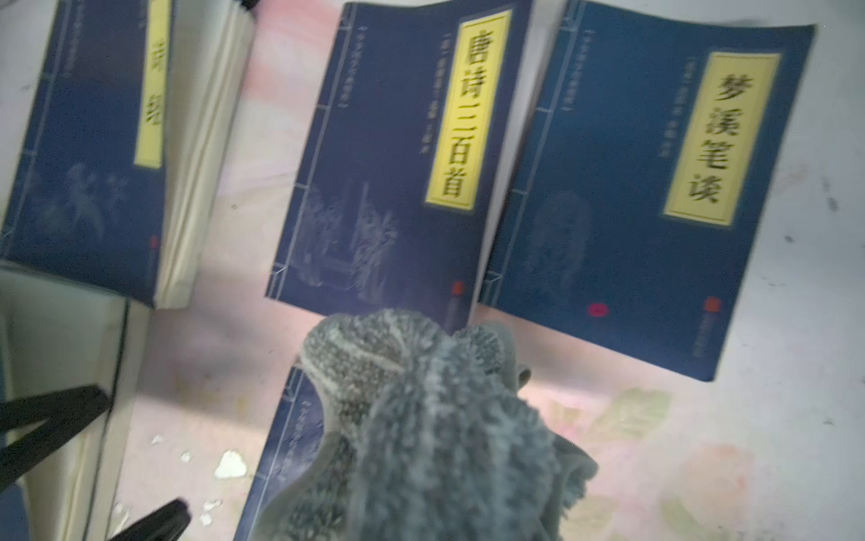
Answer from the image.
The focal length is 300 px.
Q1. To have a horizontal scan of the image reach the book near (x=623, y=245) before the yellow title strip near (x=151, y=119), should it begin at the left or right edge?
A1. right

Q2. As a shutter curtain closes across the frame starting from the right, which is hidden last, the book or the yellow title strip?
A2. the yellow title strip

